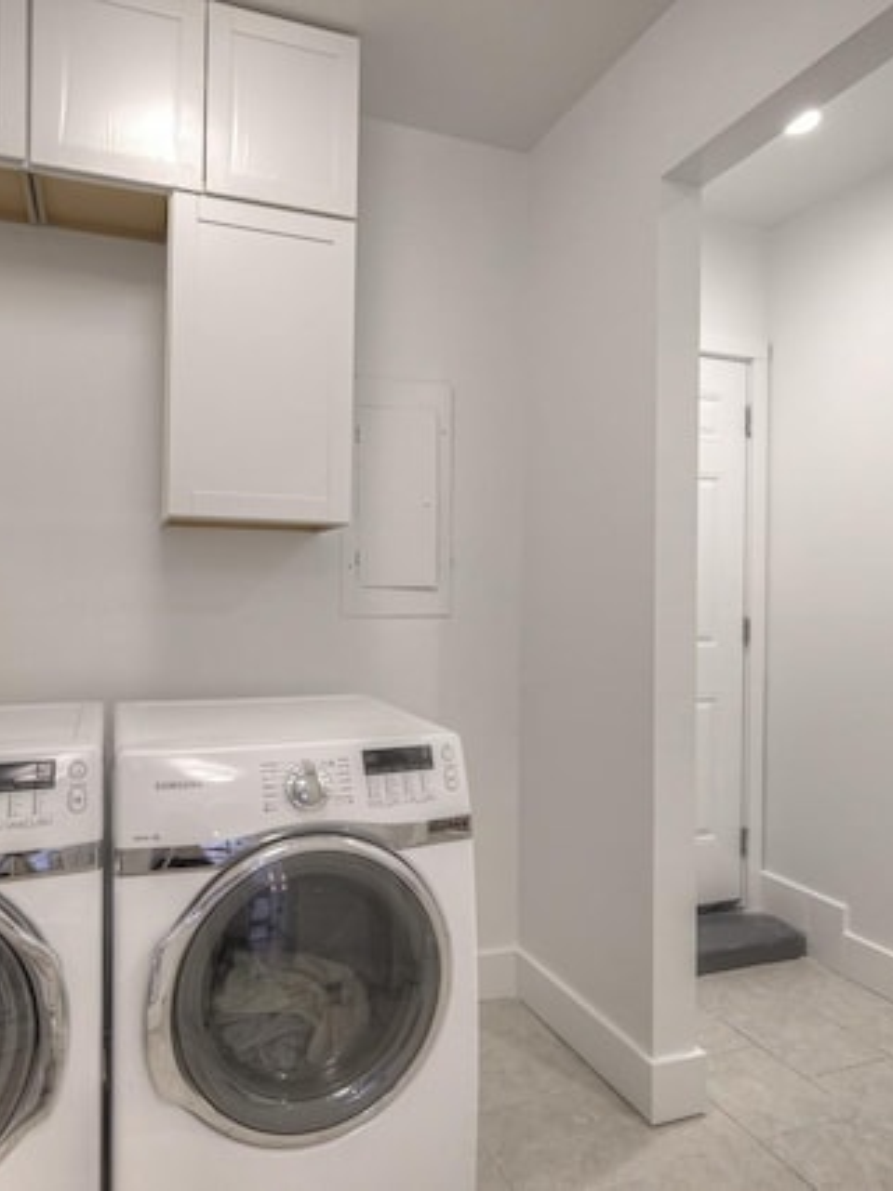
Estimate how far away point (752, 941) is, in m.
2.55
